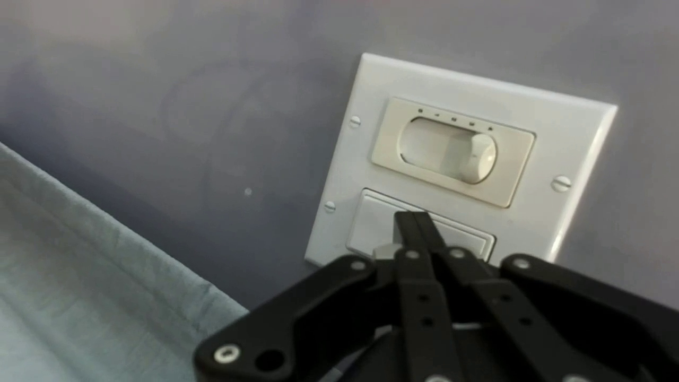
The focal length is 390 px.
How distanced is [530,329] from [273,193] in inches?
6.34

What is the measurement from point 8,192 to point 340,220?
0.247m

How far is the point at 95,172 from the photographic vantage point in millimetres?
282

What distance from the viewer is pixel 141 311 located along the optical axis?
213 mm

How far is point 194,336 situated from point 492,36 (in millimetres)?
201

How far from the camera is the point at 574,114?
0.153 metres

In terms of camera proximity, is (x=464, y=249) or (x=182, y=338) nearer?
(x=464, y=249)

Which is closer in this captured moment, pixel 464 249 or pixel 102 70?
pixel 464 249

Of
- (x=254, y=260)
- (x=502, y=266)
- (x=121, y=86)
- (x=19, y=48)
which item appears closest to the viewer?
(x=502, y=266)

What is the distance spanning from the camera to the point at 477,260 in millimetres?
124

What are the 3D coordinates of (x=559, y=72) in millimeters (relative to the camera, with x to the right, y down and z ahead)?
(89, -49, 159)

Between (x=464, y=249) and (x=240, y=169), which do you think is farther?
(x=240, y=169)

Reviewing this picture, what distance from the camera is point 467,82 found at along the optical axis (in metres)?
0.171

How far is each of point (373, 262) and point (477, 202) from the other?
69 mm

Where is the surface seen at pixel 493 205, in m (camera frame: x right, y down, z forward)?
(0.064, 0.005, 0.165)

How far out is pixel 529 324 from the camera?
87 millimetres

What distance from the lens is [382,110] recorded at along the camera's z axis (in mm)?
187

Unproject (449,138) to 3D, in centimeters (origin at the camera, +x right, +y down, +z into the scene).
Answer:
(4.8, -2.4, 17.4)

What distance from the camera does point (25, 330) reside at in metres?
0.220

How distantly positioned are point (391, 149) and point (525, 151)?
57 millimetres

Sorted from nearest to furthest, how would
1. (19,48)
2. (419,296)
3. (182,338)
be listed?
(419,296), (182,338), (19,48)

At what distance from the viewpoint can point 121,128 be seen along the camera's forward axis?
0.269 m

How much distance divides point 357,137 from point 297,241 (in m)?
0.068
